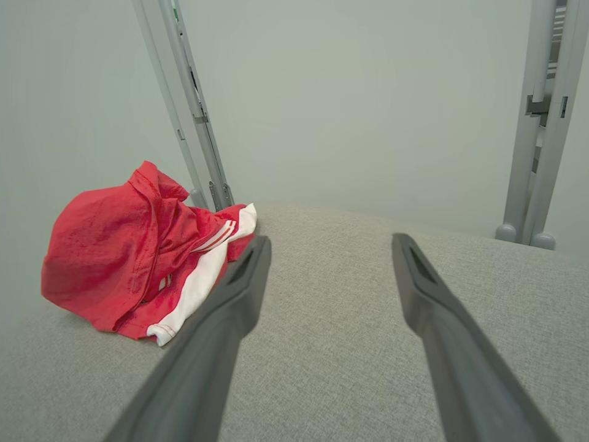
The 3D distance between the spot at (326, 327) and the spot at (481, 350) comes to 9.0 in.
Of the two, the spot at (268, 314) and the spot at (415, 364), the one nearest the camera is the spot at (415, 364).
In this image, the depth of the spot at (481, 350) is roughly 2.5 in.
